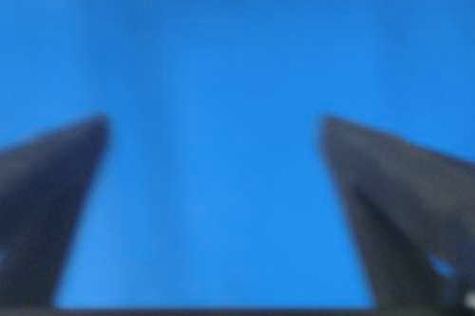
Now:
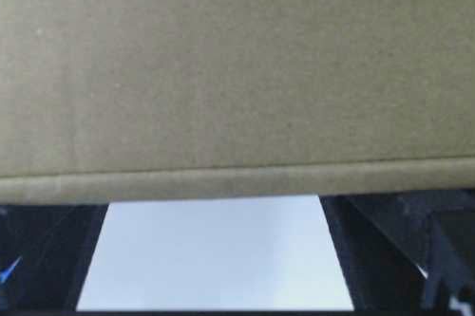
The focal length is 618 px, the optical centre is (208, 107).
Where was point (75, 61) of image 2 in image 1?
out of view
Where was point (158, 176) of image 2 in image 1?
out of view
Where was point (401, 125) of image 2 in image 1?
out of view
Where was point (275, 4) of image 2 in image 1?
out of view
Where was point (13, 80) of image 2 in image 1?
out of view
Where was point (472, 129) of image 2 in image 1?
out of view
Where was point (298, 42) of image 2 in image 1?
out of view
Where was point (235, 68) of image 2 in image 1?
out of view
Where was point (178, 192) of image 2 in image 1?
out of view
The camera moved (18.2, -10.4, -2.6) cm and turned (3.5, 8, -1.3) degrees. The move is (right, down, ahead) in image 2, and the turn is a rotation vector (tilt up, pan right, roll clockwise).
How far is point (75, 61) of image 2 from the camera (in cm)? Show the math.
Same point in image 1: out of view, so can't triangulate
Depth ~ 8.6 cm
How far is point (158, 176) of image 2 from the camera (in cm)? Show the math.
Same point in image 1: out of view, so can't triangulate
Depth ~ 9.3 cm
